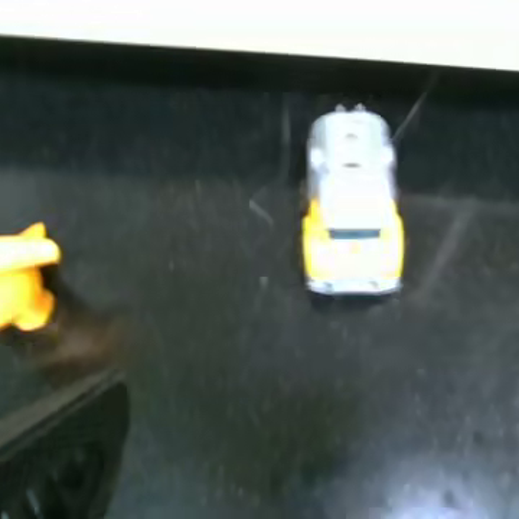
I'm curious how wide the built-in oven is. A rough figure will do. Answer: I don't see any built-in oven in this image.
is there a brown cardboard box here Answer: No.
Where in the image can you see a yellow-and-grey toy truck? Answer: (355,202)
